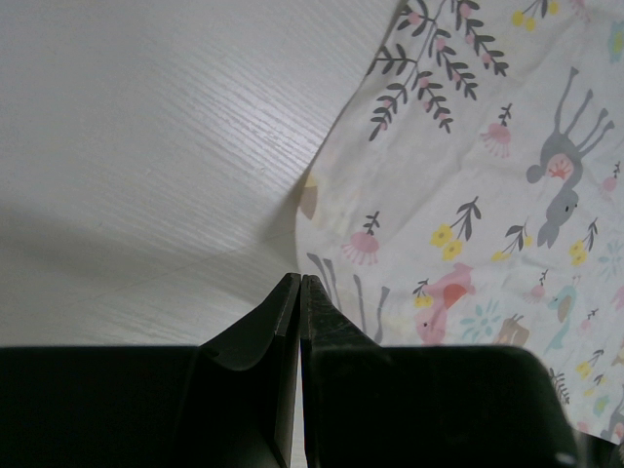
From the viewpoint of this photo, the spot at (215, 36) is 5.6 in away.
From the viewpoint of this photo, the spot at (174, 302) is 6.3 in away.
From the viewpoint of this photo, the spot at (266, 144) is 6.5 in away.
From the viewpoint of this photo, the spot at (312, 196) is 7.2 in away.
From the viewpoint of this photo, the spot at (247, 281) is 6.9 in away.
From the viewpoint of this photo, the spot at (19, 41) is 4.6 in away.
